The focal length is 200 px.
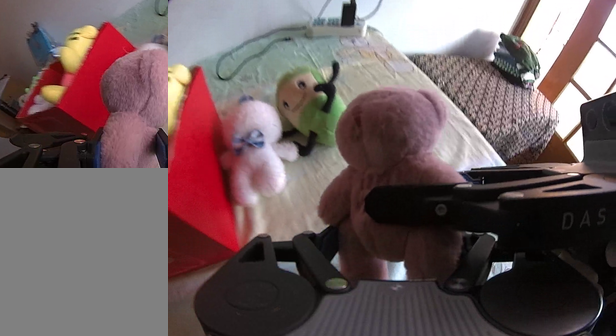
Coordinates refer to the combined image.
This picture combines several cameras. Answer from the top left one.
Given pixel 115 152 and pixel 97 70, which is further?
pixel 97 70

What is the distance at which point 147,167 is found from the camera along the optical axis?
0.111m

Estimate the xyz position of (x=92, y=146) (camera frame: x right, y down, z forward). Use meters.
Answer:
(0.004, 0.032, 0.103)

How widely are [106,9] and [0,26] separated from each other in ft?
2.737

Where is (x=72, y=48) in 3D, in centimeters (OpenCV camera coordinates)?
(-1.9, -5.9, 34.1)

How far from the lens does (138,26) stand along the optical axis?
60.7 centimetres

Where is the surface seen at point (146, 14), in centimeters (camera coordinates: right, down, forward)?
(19.1, -22.5, 61.8)

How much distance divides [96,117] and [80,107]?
0.032 meters

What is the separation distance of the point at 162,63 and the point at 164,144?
0.045 metres

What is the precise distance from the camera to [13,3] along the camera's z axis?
109.4cm

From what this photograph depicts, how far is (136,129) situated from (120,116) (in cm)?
1.2

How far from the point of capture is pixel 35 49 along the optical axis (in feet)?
4.099

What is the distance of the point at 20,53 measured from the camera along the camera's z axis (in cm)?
150.0

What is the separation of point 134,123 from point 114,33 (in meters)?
0.289

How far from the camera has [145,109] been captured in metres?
0.115

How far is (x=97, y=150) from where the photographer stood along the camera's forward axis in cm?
10.4

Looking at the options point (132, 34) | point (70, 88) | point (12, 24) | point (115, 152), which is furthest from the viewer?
point (12, 24)

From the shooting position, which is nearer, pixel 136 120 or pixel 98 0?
pixel 136 120

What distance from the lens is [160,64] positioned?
110mm

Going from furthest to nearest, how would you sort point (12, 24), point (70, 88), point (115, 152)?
point (12, 24) > point (70, 88) > point (115, 152)

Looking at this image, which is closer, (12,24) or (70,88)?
(70,88)

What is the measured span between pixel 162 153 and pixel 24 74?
1.747 metres

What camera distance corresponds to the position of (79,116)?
0.302 meters
